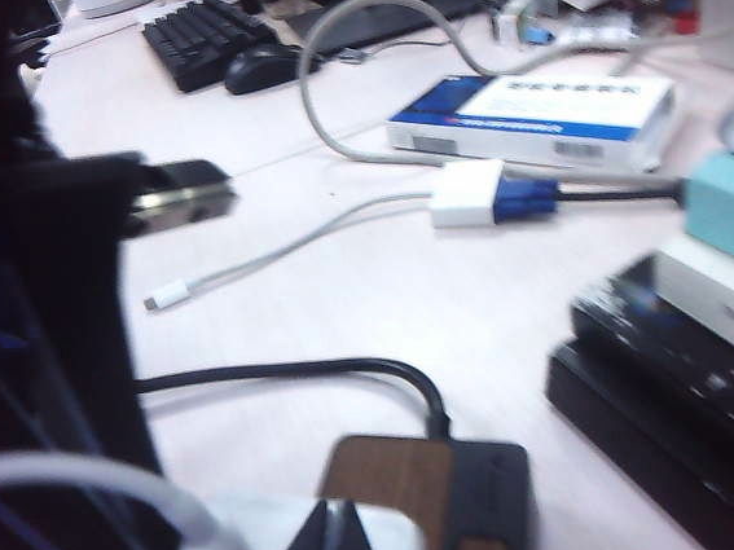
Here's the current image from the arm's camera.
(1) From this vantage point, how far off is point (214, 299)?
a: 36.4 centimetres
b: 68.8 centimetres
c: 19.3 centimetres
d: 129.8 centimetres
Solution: a
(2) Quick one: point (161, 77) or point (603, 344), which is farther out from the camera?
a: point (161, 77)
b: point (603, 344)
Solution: a
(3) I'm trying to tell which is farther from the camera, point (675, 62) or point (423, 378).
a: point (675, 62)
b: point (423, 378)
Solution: a
